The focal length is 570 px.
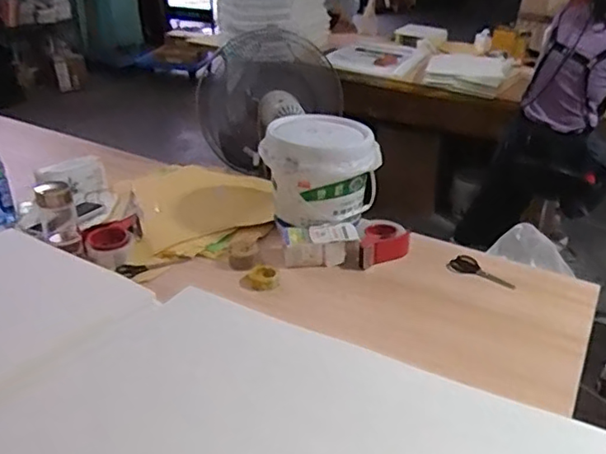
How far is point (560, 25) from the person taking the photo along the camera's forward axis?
212.1 centimetres

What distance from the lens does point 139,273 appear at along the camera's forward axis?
4.280ft

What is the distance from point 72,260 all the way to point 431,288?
0.720 m

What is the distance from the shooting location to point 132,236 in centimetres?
133.7

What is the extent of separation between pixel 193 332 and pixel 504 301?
782 millimetres

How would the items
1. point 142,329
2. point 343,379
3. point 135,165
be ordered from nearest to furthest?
point 343,379
point 142,329
point 135,165

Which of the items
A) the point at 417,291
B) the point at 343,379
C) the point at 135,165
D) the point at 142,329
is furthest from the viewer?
the point at 135,165

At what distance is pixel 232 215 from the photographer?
4.759 feet

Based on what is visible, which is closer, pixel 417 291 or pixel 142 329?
pixel 142 329

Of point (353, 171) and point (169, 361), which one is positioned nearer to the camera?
point (169, 361)

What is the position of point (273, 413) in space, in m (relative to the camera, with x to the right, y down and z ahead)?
(-0.030, 0.204, 0.619)

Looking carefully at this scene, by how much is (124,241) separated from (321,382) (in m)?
0.812

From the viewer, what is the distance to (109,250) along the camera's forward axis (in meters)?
1.304

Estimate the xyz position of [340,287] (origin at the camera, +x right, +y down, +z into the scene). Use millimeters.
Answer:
(85, 136, 1243)

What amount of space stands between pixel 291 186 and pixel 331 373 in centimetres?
75.1

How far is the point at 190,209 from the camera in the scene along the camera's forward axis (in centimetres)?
146.0

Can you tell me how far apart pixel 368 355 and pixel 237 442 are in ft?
0.556

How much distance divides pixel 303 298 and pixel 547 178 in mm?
1566

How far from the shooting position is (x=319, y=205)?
1339 mm

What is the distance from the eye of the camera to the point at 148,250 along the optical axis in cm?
136.8

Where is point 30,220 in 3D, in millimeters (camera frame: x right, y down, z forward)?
(-625, -7, 1445)

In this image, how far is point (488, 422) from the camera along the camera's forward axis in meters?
0.554

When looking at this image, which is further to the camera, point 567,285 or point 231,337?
point 567,285
